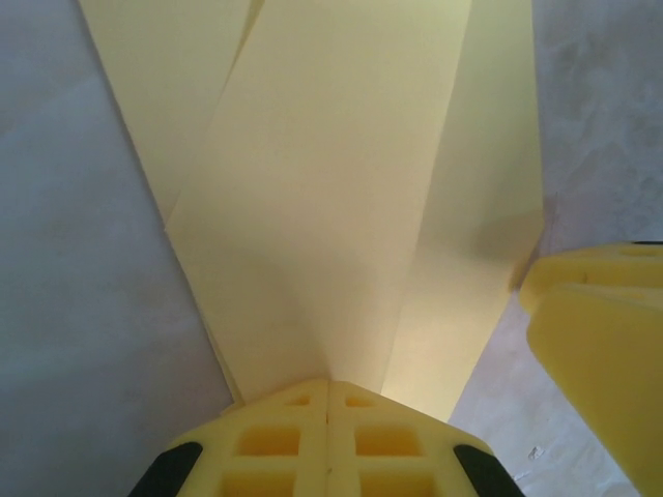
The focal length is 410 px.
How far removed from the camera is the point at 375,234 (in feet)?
0.299

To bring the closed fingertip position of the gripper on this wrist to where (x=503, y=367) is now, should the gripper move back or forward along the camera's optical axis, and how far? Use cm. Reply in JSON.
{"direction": "forward", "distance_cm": 3.6}

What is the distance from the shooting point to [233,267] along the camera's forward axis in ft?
0.253

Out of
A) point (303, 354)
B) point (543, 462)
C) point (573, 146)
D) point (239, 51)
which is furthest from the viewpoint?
point (543, 462)

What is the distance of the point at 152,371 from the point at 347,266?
44mm

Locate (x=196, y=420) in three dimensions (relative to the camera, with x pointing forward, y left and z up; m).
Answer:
(0.081, 0.026, -0.034)

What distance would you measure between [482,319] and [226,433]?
81 mm

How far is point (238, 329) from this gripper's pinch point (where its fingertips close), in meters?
0.029

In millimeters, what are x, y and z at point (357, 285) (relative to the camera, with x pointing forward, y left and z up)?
(92, -7, -7)

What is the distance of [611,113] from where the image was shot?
4.90 inches

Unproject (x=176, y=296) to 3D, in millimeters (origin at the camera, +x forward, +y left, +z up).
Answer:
(73, 27, -8)

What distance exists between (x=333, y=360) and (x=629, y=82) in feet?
0.410

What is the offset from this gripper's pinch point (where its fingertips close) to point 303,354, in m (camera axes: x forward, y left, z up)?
(-0.004, 0.006, 0.012)

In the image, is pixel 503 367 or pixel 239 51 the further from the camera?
pixel 503 367

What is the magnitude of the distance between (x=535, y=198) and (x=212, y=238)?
9.2 centimetres

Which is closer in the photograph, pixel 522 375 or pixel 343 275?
pixel 343 275

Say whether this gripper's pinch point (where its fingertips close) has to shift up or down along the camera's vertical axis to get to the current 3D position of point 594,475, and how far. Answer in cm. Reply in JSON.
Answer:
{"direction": "down", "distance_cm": 7.1}

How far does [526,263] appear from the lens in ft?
0.400

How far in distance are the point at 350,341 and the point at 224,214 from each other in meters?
0.043

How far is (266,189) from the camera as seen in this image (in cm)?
7.6

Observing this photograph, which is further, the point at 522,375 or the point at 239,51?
the point at 522,375

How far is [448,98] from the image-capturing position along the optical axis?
0.300ft

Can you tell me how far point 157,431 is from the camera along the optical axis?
7.8cm

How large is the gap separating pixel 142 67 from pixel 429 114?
0.192ft

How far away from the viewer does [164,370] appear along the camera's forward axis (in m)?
0.075

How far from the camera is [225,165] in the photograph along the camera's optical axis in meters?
0.071

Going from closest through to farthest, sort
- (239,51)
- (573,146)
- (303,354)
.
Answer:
(239,51) < (303,354) < (573,146)
